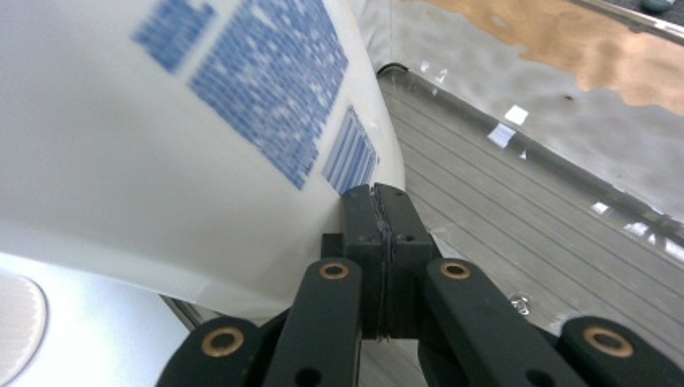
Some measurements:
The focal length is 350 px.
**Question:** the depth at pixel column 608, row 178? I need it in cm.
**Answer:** ~15.9 centimeters

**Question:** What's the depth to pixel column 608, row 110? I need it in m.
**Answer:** ~0.136 meters

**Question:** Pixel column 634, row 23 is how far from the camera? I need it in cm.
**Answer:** ~10.8 centimeters

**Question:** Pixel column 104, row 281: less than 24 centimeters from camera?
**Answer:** yes

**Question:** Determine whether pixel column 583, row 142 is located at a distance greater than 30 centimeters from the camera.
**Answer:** no

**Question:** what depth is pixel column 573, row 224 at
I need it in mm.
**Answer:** ~157 millimeters

